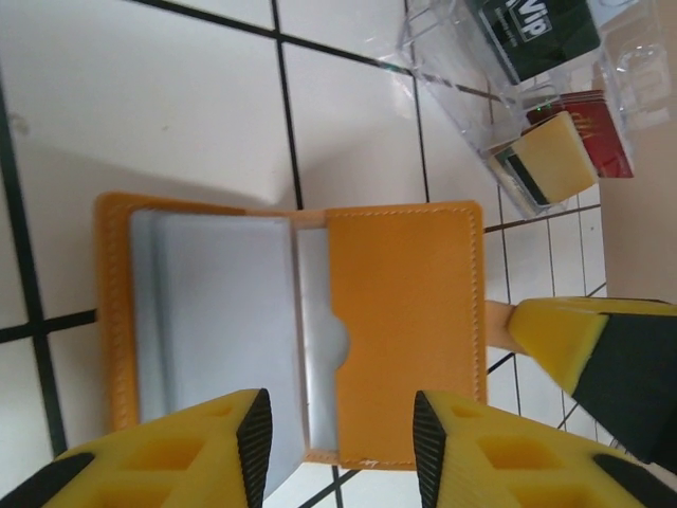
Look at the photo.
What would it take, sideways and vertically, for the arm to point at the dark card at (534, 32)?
116 mm right, 82 mm up

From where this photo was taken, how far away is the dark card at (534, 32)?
249 mm

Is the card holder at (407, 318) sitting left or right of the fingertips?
right

